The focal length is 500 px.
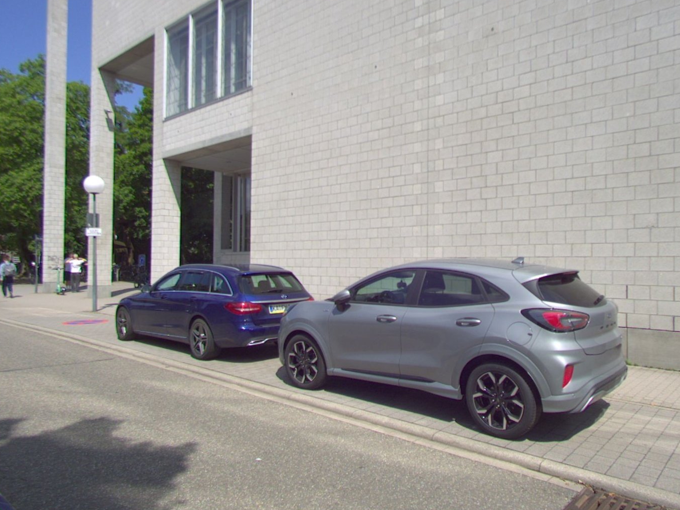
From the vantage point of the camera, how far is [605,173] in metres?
7.07

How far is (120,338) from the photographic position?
32.5ft

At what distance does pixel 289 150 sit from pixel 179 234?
667 cm

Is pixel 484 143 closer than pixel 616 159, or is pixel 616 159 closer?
pixel 616 159

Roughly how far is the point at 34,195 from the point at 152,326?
25000 mm

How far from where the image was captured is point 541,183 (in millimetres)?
7760

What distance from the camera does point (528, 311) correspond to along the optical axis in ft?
13.7

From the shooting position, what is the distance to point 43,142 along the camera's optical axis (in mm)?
30611

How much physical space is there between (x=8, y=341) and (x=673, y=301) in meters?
11.7

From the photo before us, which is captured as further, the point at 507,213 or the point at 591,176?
the point at 507,213

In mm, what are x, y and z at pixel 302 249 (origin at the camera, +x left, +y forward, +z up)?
(844, 11846, 133)

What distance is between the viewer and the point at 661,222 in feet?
21.5

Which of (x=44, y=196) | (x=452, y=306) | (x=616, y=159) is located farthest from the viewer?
(x=44, y=196)

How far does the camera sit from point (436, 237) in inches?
361

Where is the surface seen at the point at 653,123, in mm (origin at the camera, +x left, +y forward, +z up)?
(-4420, 6648, 1797)

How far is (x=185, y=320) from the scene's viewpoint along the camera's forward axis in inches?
325

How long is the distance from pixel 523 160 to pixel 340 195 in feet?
13.9

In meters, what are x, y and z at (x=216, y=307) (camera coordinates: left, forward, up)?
(1.80, 7.59, -0.75)

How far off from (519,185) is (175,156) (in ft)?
38.2

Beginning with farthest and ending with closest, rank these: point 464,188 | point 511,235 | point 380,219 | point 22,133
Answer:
point 22,133 > point 380,219 > point 464,188 > point 511,235

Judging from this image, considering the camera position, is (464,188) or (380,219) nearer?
(464,188)

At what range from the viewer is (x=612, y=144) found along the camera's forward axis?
23.0 ft

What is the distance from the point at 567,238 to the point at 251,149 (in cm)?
1000
